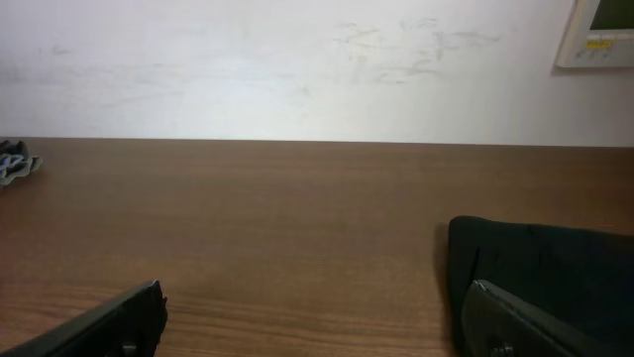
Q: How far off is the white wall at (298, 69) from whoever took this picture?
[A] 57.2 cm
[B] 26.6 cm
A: A
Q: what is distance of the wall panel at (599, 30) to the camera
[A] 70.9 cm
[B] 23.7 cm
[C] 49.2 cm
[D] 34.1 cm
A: C
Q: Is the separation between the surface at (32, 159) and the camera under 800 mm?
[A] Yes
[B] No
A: A
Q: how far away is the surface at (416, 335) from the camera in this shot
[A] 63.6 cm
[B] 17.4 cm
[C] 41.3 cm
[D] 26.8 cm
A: D
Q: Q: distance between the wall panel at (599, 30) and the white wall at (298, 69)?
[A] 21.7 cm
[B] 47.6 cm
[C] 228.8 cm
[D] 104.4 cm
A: B
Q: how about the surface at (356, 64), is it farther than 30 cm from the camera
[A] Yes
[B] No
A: A
